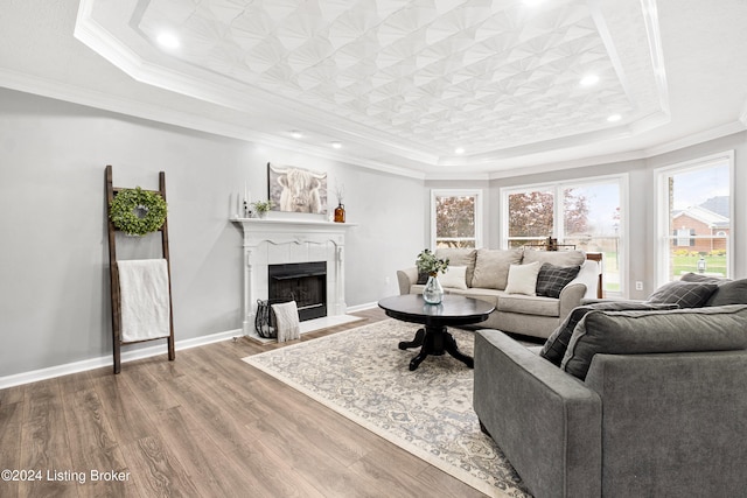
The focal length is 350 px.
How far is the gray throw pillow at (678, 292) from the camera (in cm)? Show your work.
Edges: (647, 300), (717, 286)
Physical size ≈ 39.2 cm
Size in pixels = √((717 - 647)² + (300 - 286)²) = 71 px
Distance from the camera = focal length · physical size / size in pixels = 350 · 39.2 / 71 = 193.2 cm
